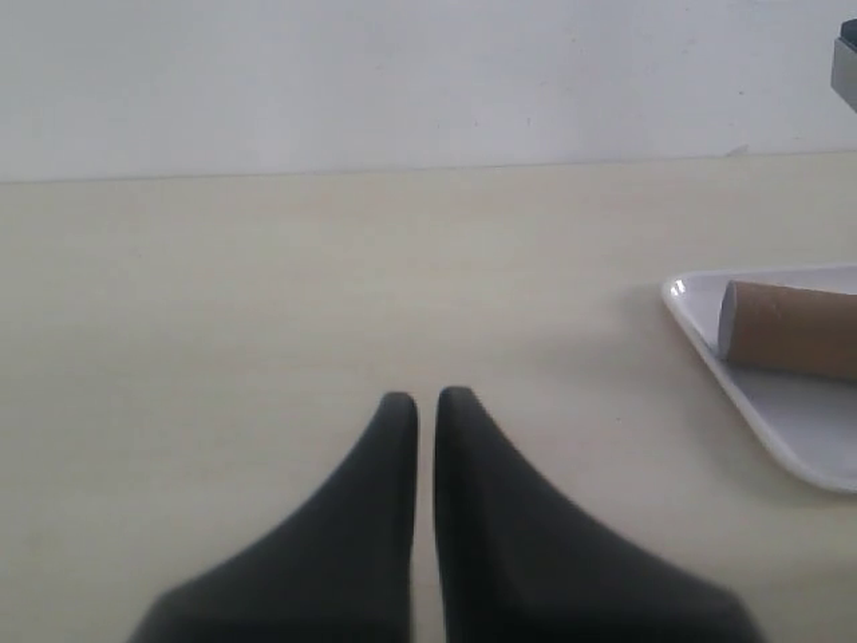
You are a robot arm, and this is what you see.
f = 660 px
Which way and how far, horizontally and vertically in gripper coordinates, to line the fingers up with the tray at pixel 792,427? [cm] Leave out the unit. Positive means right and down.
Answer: 19.7, 12.4
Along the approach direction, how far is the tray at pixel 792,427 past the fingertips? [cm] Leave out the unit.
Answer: 21.2
